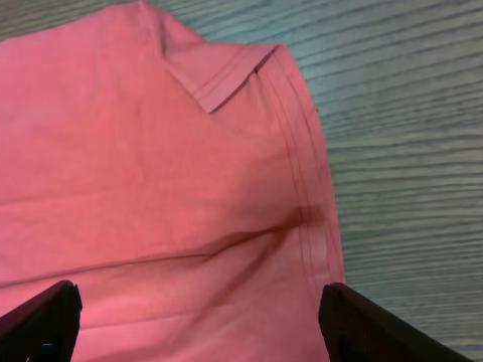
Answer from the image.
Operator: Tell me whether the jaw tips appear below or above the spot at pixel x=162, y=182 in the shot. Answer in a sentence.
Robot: In the shot, the jaw tips are below the spot at pixel x=162, y=182.
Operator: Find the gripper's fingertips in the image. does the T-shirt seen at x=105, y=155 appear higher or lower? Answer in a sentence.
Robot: The T-shirt seen at x=105, y=155 is higher in the image.
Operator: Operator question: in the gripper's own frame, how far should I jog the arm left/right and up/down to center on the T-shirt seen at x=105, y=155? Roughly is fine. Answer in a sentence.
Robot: To line the gripper up with the T-shirt seen at x=105, y=155 in its own frame, it should move 8 centimeters to the left and 3 centimeters down.
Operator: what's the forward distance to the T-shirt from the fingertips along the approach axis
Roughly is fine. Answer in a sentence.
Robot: Moving straight along its axis, the tool tip reaches the level of the T-shirt after 20 centimeters.
